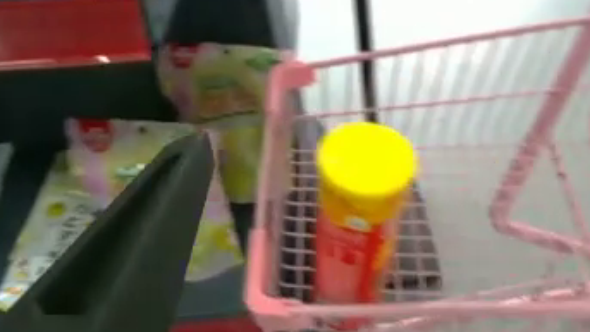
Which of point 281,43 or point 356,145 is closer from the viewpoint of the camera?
point 356,145

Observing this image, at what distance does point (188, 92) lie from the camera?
0.724 metres

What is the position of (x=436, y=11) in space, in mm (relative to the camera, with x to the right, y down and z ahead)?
(510, -561, 1991)

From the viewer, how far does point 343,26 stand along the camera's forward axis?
190.1 cm

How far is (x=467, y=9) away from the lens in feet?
6.501

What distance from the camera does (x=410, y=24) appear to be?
195.0cm

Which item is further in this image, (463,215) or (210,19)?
(463,215)

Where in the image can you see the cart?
(575, 257)

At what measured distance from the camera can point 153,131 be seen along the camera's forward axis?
616mm

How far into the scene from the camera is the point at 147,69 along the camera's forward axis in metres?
0.773

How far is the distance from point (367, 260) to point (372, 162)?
3.42 inches

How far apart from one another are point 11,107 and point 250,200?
0.358 meters

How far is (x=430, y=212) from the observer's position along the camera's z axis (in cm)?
135.2

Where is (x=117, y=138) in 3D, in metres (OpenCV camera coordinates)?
(-0.183, -0.029, 0.627)

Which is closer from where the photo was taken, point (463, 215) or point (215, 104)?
point (215, 104)

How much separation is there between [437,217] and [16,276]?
0.920 metres

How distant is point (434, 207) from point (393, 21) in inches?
34.74

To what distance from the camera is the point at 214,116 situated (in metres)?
0.727
